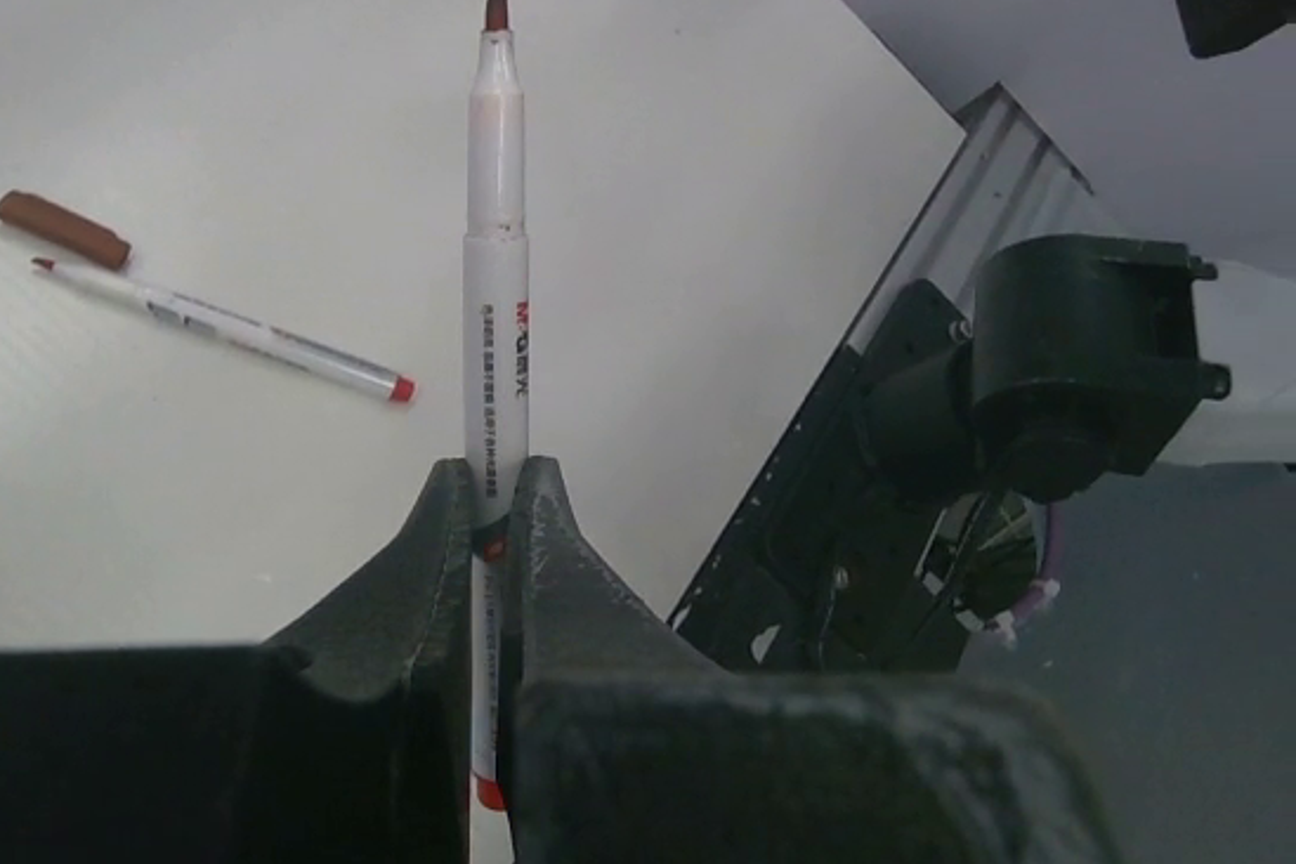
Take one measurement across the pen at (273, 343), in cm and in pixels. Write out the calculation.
Physical span ~ 13.6 cm
Opposite edges: (34, 258), (414, 393)
Span in pixels = sqrt((414 - 34)**2 + (393 - 258)**2) = 403 px
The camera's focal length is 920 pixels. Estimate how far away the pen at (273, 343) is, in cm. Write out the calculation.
Depth = focal length * physical span / span in pixels = 920 * 13.6 / 403 = 31.0 cm
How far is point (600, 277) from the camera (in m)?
0.409
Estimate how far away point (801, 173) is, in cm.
49.5
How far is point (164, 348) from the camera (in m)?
0.313
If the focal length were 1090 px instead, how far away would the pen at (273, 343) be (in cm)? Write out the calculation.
Depth = focal length * physical span / span in pixels = 1090 * 13.6 / 403 = 36.8 cm
